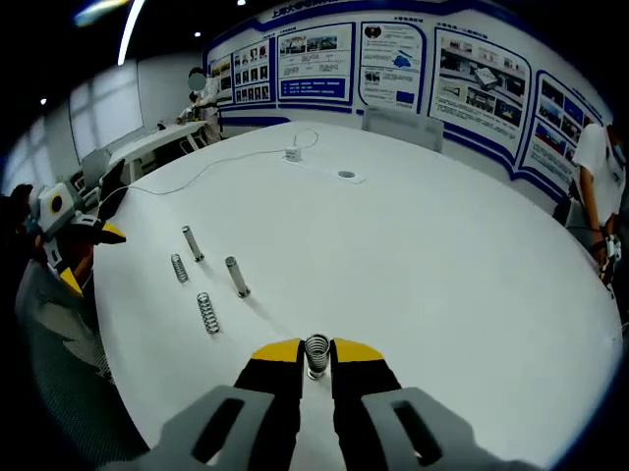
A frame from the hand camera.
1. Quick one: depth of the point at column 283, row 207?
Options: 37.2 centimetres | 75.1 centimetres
37.2 centimetres
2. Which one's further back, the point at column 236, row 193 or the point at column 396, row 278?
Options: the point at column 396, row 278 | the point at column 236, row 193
the point at column 236, row 193
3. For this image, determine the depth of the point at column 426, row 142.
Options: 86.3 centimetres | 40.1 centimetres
86.3 centimetres
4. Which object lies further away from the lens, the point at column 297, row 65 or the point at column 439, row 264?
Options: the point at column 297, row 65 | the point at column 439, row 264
the point at column 297, row 65
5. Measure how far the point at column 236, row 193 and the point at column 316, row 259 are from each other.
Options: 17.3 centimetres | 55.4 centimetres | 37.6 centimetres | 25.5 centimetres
25.5 centimetres
